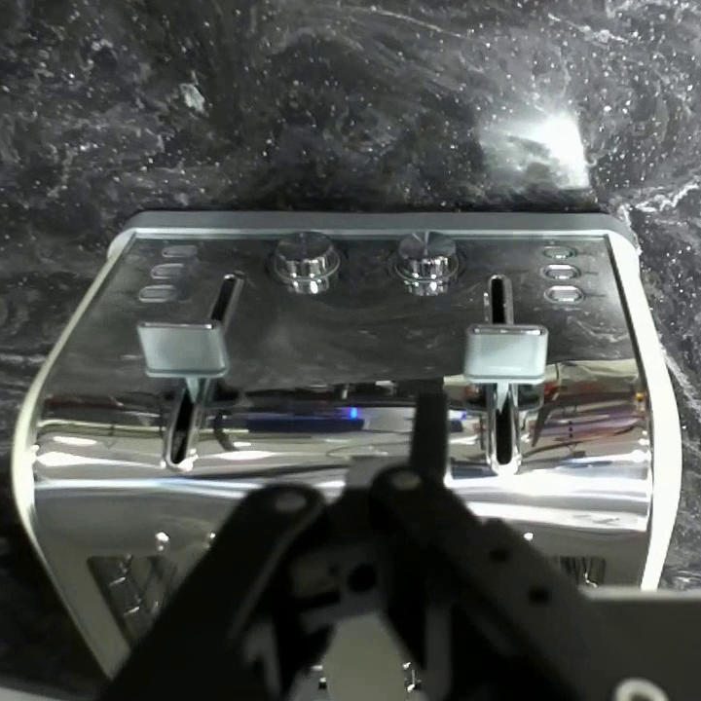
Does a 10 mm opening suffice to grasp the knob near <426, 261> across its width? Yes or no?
No.
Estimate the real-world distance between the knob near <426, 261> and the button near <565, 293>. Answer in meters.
In the real scene, the knob near <426, 261> and the button near <565, 293> are separated by 0.07 m, point to point.
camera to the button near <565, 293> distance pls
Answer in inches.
Measured from the camera, the button near <565, 293> is 13 in away.
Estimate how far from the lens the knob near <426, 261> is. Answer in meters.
The knob near <426, 261> has a depth from the camera of 0.32 m.
